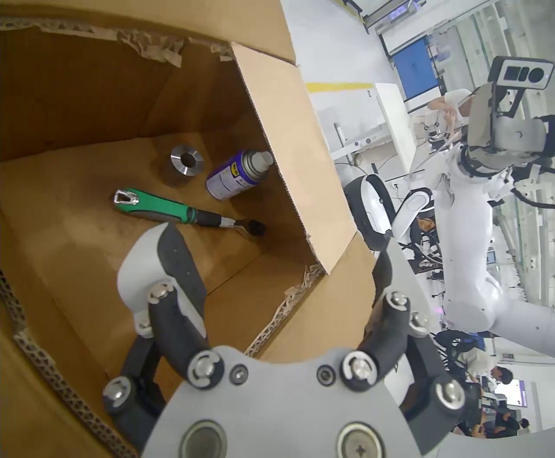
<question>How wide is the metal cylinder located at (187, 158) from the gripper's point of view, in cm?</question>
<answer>3.5</answer>
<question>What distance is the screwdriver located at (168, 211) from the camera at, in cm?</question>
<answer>24.1</answer>
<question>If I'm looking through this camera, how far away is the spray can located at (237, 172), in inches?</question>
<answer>9.7</answer>
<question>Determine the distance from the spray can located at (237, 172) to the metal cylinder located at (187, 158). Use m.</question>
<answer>0.062</answer>
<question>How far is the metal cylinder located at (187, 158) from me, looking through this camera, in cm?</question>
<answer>24.3</answer>
